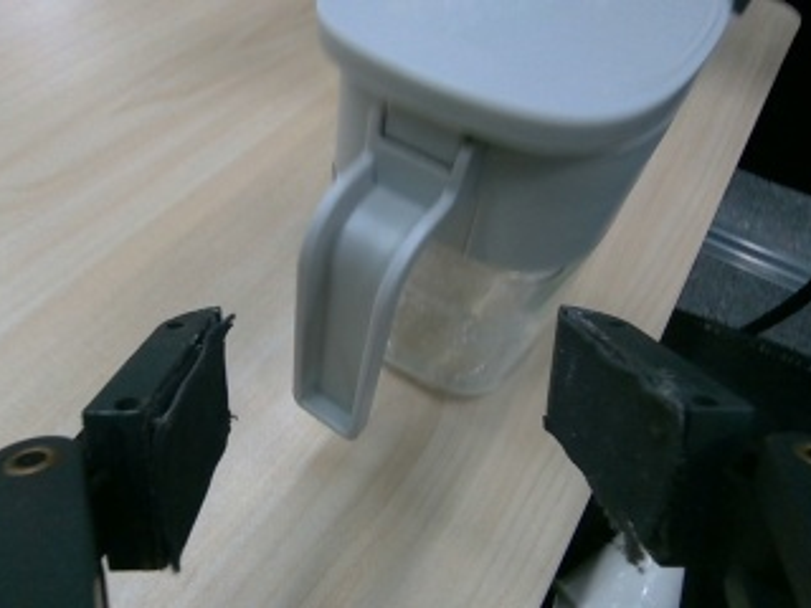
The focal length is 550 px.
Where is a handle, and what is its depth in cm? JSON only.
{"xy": [396, 191], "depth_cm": 11.5}
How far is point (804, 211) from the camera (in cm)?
124.9
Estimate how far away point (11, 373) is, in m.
0.184
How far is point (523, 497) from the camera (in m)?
0.169
